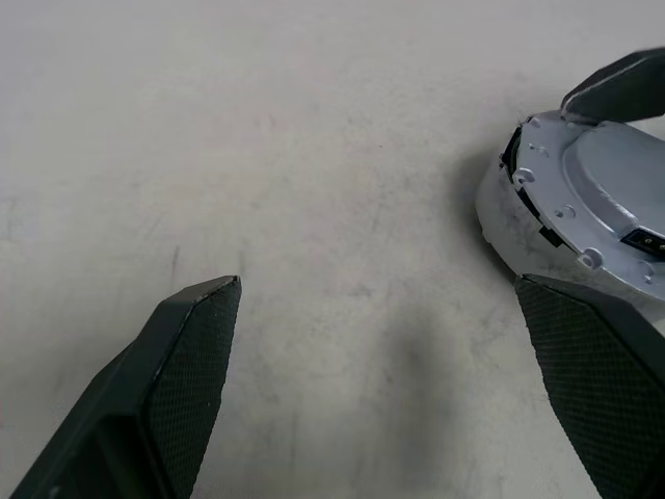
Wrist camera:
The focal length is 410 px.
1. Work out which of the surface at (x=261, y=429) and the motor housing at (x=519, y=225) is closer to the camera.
surface at (x=261, y=429)
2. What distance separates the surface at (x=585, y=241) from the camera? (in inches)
5.0
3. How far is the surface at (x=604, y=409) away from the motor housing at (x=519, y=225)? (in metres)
0.081
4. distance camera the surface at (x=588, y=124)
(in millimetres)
163
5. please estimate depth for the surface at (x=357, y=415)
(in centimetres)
12.0
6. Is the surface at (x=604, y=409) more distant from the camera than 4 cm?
Yes.
